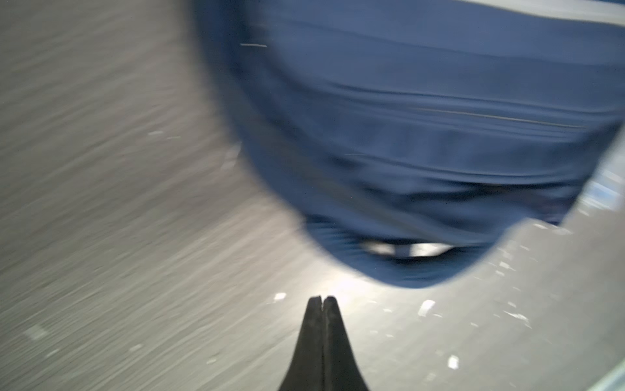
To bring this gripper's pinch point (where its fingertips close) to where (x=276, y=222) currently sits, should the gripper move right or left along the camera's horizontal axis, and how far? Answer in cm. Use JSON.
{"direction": "left", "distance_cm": 3.4}

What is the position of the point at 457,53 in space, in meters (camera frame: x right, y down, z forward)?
(0.111, -0.100, 0.174)

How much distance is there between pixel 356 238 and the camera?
0.620 ft

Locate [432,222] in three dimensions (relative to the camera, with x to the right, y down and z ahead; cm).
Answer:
(10.0, 2.8, 19.2)

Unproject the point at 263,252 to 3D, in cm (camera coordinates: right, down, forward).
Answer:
(-4.5, 4.9, 17.9)

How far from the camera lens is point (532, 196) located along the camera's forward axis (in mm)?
206

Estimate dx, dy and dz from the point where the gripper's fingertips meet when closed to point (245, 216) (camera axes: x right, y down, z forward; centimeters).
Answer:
(-5.8, -2.9, 8.3)

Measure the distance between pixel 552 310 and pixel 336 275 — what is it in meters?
0.23

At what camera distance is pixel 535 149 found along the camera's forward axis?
0.649 ft

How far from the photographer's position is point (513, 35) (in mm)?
183

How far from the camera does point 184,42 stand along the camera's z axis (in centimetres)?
16.6

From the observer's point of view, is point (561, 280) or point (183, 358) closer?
point (183, 358)

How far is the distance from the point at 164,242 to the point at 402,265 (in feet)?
0.65

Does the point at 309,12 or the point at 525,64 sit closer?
the point at 309,12

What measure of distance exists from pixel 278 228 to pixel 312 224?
2.8cm

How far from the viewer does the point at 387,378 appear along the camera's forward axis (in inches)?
7.81

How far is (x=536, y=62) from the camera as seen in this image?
0.19 metres

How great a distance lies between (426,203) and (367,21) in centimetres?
14.3

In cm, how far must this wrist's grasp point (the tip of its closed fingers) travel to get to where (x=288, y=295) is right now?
9.8

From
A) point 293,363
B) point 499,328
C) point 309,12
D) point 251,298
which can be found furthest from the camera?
point 499,328

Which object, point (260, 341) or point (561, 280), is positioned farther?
point (561, 280)

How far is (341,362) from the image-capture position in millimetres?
60

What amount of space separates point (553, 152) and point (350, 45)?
208 mm

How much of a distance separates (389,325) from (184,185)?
0.679 ft

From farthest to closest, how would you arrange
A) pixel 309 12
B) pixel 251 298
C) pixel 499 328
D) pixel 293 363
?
1. pixel 499 328
2. pixel 251 298
3. pixel 309 12
4. pixel 293 363

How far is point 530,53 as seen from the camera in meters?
0.18

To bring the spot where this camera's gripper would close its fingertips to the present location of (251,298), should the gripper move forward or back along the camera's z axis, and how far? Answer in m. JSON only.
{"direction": "forward", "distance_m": 0.085}
